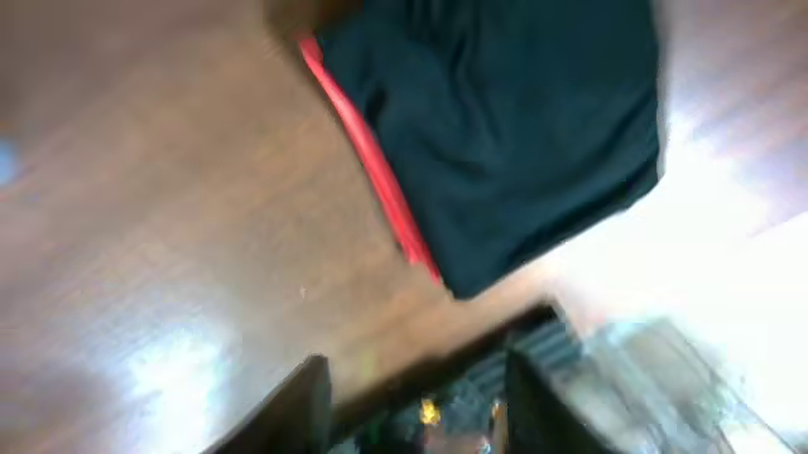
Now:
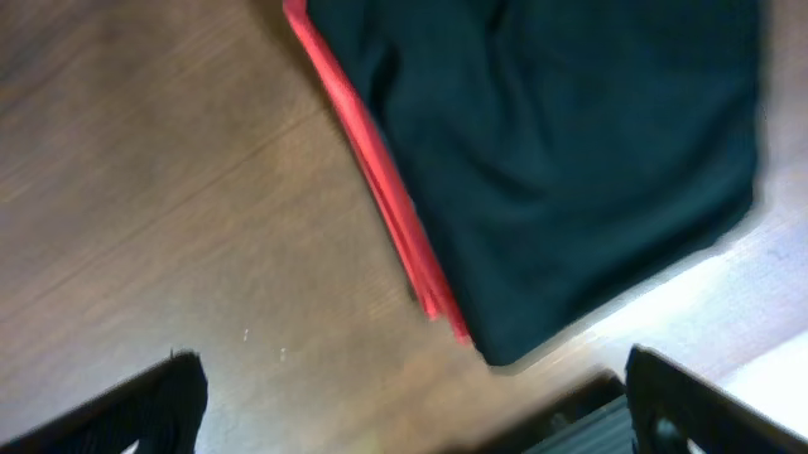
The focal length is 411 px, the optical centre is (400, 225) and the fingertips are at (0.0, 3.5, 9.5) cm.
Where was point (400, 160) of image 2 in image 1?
[388, 157]
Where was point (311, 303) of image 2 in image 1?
[322, 254]
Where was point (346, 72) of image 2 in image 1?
[350, 99]
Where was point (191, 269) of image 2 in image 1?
[232, 232]
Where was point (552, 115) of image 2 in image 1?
[502, 119]
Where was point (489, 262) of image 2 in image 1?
[454, 229]
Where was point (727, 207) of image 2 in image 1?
[635, 180]
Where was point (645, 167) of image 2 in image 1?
[572, 154]
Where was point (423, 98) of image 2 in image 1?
[406, 114]
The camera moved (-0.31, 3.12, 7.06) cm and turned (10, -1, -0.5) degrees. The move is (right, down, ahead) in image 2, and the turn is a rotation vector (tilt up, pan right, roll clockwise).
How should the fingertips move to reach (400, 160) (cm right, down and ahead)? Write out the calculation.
Match in image 1: (388, 157)
Lens distortion: small
With the camera's turn undone = (388, 157) rotated by (-10, 1, 0.5) degrees = (396, 229)
Disparity in y = 229 - 160 = 69 px
Pixels from centre = 229 - 225 = 4 px
Depth = (focal length · move down - pixels from centre · move ahead) / disparity = (411 · 3.12 - 4 · 7.06) / 69 = (1282.32 - 28.24) / 69 = 1254.08 / 69 = 18.2 cm
Right of the camera = (x - centre x) · depth / focal length = (400 - 400) · 18.2 / 411 = 0.0 cm
Down from the camera = (y - centre y) · depth / focal length = (160 - 225) · 18.2 / 411 = -2.9 cm
Offset = (right, down, depth) - fingertips = (0.0, -2.9, 18.2) - (0.0, 3.5, 9.5) = (0.0, -6.4, 8.7) cm
Between the fingers? no
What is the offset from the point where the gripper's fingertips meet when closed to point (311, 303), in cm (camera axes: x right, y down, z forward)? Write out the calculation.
Match in image 1: (322, 254)
Lens distortion: small
With the camera's turn undone = (322, 254) rotated by (-10, 1, 0.5) degrees = (327, 327)
Disparity in y = 327 - 303 = 24 px
Pixels from centre = 327 - 225 = 102 px
Depth = (focal length · move down - pixels from centre · move ahead) / disparity = (411 · 3.12 - 102 · 7.06) / 24 = (1282.32 - 720.12) / 24 = 562.2 / 24 = 23.4 cm
Right of the camera = (x - centre x) · depth / focal length = (311 - 400) · 23.4 / 411 = -5.1 cm
Down from the camera = (y - centre y) · depth / focal length = (303 - 225) · 23.4 / 411 = 4.4 cm
Offset = (right, down, depth) - fingertips = (-5.1, 4.4, 23.4) - (0.0, 3.5, 9.5) = (-5.1, 0.9, 13.9) cm
Between the fingers? no
